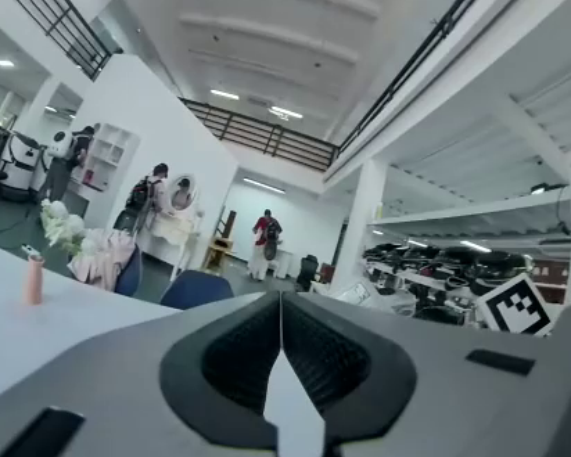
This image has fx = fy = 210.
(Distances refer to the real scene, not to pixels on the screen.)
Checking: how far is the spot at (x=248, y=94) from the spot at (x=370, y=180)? 21.2 ft
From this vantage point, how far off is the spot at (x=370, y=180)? 7.7 ft
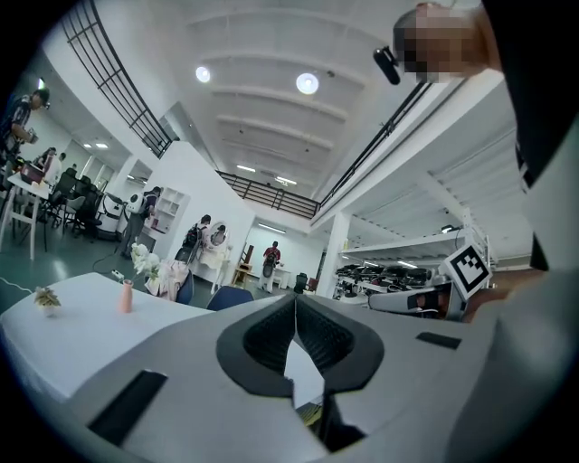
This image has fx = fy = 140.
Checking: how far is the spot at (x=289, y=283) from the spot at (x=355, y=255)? 11.3 ft
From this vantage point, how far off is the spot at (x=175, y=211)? 9.1 ft
